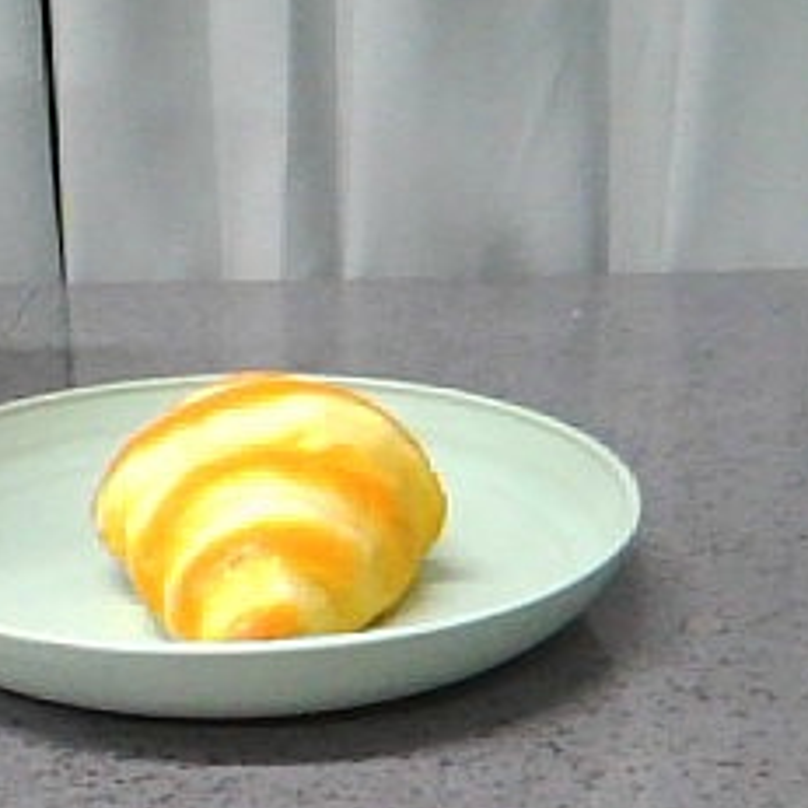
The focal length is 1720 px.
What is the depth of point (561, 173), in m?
0.727
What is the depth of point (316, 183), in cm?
73.4
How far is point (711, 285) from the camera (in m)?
0.722
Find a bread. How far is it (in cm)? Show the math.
Pixel: (278, 508)
Opposite edges: (145, 599), (404, 426)
Apparent size = √((404 - 145)² + (599 - 426)²) = 311 px
True size ≈ 7.4 cm
Depth = focal length × true size / apparent size = 1720 × 7.4 / 311 = 40.9 cm
